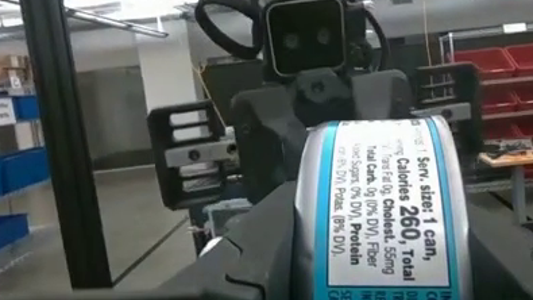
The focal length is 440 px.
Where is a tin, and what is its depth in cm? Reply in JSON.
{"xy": [383, 235], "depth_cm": 8.0}
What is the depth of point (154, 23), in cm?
505.0
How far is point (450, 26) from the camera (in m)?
4.99
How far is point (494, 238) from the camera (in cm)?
7.7
